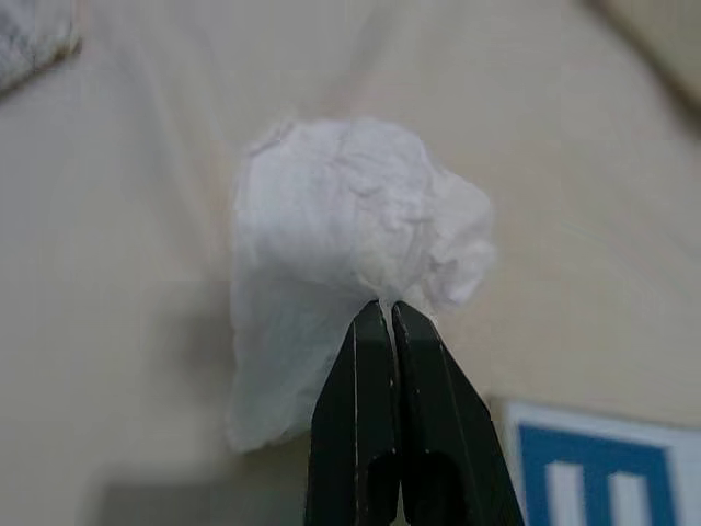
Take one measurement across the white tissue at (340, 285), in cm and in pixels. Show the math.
Real size ≈ 6.6 cm
Endpoints: (232, 283), (473, 289)
Apparent size = √((473 − 232)² + (289 − 283)²) = 241 px
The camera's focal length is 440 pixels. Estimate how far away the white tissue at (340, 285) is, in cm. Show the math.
Depth = focal length × real size / apparent size = 440 × 6.6 / 241 = 12.0 cm
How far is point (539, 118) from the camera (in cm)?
17.3
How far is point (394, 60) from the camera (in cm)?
17.6
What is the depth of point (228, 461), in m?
0.11
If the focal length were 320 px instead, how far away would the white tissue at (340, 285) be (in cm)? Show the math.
Depth = focal length × real size / apparent size = 320 × 6.6 / 241 = 8.8 cm
